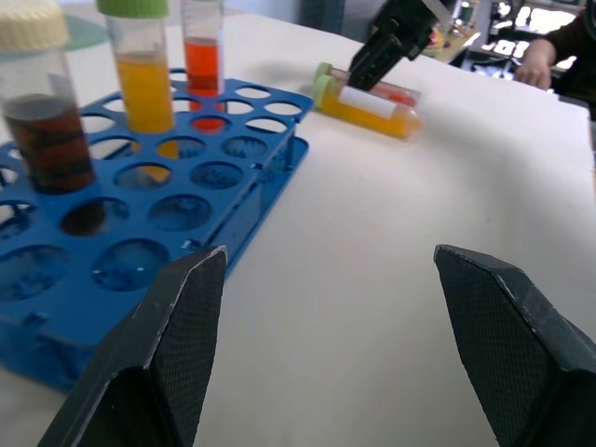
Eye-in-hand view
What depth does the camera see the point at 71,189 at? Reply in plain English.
The z-distance from the camera to the point at 71,189 is 16.9 cm.
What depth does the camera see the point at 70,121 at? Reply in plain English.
The z-distance from the camera to the point at 70,121 is 15.6 cm.
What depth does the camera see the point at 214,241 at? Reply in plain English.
The z-distance from the camera to the point at 214,241 is 17.0 cm.
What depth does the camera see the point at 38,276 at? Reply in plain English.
The z-distance from the camera to the point at 38,276 is 16.9 cm.
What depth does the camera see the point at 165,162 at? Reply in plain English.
The z-distance from the camera to the point at 165,162 is 19.9 cm.
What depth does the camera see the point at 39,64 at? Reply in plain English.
The z-distance from the camera to the point at 39,64 is 13.6 cm.
